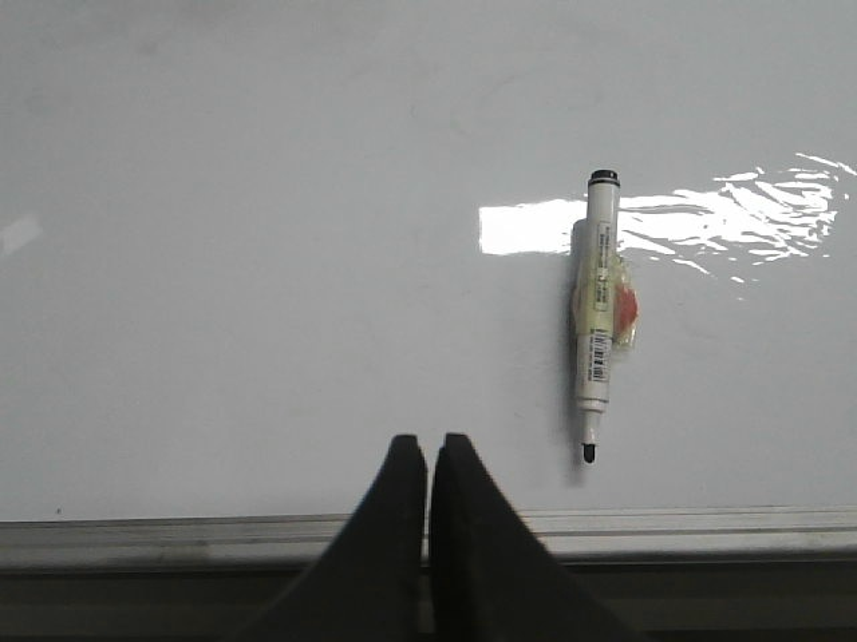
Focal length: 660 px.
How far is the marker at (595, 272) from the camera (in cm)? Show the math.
Real size ≈ 14.4 cm
Opposite edges: (587, 462), (600, 170)
Size in pixels = √((600 - 587)² + (462 - 170)²) = 292 px
Depth = focal length · real size / size in pixels = 660 · 14.4 / 292 = 32.5 cm
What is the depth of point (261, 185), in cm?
36.8
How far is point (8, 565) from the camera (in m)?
0.302
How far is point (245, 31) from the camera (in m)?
0.404
